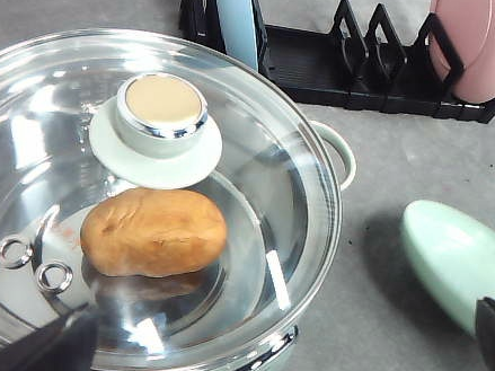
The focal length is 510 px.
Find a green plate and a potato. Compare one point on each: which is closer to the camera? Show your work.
Green plate: pixel (463, 262), depth ≈ 49.6 cm
Potato: pixel (142, 231), depth ≈ 32.7 cm
Depths: 32.7 < 49.6
Answer: potato
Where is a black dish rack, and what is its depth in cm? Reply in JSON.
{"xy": [343, 68], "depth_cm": 63.5}
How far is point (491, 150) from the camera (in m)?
0.664
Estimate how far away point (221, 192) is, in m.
0.428
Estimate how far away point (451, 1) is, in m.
0.632
